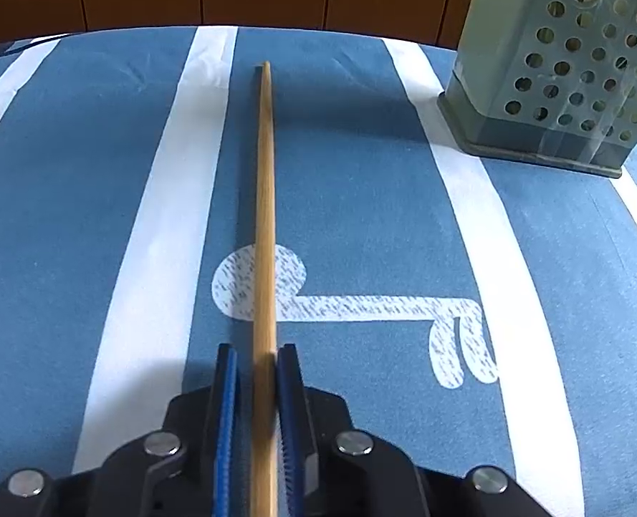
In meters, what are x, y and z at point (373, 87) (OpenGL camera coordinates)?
(0.035, 0.102, -0.249)

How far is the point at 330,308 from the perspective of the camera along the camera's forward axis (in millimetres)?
149

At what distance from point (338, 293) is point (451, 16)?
55.55 inches

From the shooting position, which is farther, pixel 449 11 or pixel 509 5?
pixel 449 11

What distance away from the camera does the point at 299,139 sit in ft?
0.674

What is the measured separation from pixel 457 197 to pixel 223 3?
125.9cm

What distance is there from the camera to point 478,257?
0.571ft

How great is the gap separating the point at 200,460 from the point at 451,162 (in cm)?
18.6

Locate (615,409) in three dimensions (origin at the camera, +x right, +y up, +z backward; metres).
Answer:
(0.119, -0.058, -0.137)

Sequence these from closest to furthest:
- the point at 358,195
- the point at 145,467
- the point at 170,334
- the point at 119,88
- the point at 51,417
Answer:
the point at 145,467, the point at 51,417, the point at 170,334, the point at 358,195, the point at 119,88

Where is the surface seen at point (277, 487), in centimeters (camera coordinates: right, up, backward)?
(-0.9, -6.1, -10.6)

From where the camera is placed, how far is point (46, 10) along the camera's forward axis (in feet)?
3.435

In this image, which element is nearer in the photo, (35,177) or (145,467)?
(145,467)

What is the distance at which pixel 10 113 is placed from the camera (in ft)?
0.644

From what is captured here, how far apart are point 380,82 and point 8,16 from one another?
4.826ft

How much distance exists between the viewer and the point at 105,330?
0.130 meters

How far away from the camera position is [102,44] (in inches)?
9.94

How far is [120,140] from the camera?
7.45 inches

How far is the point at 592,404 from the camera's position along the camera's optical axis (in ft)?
0.451

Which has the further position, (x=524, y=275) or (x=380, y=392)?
(x=524, y=275)

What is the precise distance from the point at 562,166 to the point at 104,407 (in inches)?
10.13

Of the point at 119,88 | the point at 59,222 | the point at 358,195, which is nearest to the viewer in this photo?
the point at 59,222

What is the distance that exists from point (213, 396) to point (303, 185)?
111 millimetres
